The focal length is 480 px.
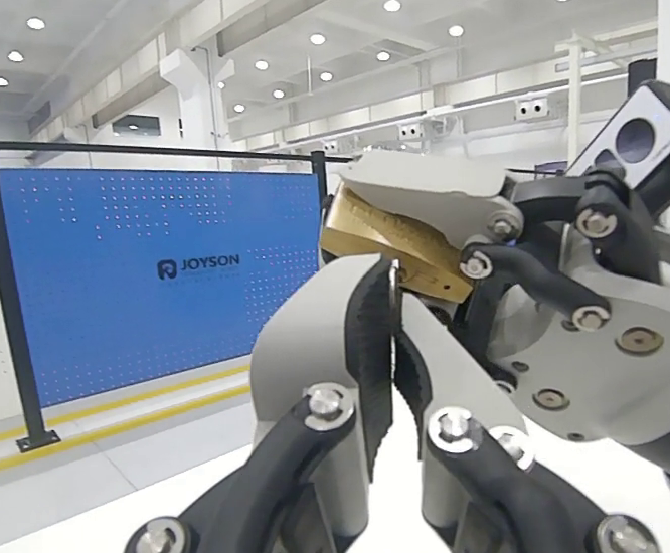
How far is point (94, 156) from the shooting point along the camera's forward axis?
2.158 metres

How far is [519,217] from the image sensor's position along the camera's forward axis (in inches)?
4.83

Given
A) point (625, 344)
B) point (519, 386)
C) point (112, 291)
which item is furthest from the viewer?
point (112, 291)

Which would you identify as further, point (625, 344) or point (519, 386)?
point (519, 386)

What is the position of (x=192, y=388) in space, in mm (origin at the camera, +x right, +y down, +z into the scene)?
(-669, 532, 2362)

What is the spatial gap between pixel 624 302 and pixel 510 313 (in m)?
0.041

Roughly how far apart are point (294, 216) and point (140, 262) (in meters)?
0.820

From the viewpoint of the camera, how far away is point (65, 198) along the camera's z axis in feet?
6.646

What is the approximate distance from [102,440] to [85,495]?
364 mm

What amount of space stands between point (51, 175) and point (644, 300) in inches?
88.26

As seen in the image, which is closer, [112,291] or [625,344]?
[625,344]

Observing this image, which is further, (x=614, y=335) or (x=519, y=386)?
(x=519, y=386)

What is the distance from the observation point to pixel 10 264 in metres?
1.914

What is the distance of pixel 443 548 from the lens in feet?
1.132

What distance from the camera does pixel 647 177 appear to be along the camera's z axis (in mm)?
179

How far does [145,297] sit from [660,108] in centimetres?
225.1

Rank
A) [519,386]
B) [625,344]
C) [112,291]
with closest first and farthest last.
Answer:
[625,344], [519,386], [112,291]

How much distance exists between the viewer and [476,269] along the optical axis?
0.423ft

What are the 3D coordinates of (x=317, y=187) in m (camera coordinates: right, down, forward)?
(-0.095, -0.496, 2.771)

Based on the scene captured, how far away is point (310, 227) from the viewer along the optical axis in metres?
2.745

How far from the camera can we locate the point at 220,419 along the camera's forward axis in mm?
2036

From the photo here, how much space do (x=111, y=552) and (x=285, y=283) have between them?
2.288 m

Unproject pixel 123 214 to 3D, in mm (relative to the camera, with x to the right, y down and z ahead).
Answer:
(-876, -255, 2154)
